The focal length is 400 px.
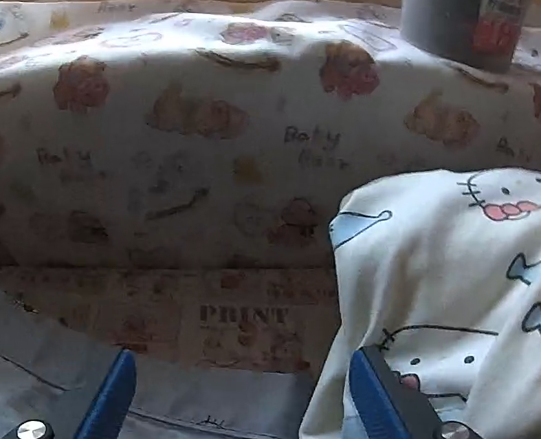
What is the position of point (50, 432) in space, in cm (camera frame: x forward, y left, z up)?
(6.5, 4.5, -4.4)

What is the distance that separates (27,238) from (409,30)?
279 millimetres

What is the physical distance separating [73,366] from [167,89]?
6.26 inches

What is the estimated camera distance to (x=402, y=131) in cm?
20.1

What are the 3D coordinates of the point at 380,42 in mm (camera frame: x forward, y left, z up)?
(196, -61, 96)

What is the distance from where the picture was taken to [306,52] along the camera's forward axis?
18.1 cm

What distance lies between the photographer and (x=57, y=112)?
7.03 inches

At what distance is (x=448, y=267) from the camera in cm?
10.9

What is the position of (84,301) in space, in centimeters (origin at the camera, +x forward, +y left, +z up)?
(23.2, 11.9, -5.2)

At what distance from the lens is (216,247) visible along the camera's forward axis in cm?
24.8

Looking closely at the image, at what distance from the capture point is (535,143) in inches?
8.04

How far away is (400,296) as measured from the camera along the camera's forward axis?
0.113 m

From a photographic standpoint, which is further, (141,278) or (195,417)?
(141,278)

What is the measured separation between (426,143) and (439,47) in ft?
0.196

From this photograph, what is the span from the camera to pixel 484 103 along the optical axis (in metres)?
0.192

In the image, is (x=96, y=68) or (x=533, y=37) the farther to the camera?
(x=533, y=37)

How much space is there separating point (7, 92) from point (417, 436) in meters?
0.226

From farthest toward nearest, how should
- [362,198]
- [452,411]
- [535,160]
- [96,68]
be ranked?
[535,160], [96,68], [362,198], [452,411]

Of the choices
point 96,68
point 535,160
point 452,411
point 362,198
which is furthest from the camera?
point 535,160

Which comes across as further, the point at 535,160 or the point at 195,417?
the point at 535,160

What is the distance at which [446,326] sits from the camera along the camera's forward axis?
0.339 feet

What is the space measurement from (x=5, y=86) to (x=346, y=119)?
181 mm

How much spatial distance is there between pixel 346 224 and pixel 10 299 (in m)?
0.222
